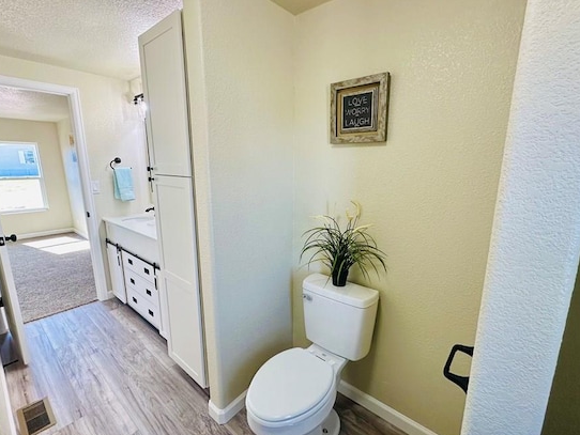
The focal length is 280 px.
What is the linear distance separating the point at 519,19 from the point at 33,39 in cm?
286

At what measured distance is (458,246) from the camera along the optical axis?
1248mm

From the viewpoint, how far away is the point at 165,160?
163cm

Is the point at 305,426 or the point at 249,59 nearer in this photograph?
the point at 305,426

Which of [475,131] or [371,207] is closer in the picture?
[475,131]

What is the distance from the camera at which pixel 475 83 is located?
3.71 ft

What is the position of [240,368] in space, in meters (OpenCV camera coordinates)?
(-0.29, 0.88, 1.64)

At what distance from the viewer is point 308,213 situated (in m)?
1.76

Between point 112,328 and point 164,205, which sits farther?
point 112,328

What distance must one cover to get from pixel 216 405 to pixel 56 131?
20.5 feet

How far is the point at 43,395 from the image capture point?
1.77 meters

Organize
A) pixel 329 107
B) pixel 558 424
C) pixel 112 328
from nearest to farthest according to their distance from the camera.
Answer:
1. pixel 558 424
2. pixel 329 107
3. pixel 112 328

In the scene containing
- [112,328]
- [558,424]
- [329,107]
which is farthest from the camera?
[112,328]

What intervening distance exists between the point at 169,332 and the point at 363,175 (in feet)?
5.45

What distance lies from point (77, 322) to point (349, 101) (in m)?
2.92

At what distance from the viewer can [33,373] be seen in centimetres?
196

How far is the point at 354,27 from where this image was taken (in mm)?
1418

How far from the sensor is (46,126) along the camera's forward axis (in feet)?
17.6

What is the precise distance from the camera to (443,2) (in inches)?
45.7

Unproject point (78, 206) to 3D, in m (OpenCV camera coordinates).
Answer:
(-4.13, -0.21, 5.55)

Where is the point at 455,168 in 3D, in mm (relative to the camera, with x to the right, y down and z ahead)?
(715, -212, 1212)

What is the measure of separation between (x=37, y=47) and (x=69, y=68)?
0.44 metres

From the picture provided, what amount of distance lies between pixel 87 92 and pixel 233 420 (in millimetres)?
3051
